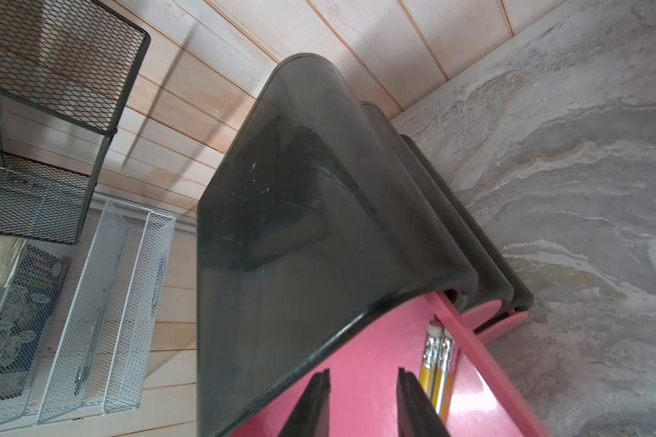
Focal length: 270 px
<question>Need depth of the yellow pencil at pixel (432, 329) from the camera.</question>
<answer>about 0.134 m</answer>
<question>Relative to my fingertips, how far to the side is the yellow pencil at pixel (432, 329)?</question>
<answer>0.033 m to the right</answer>
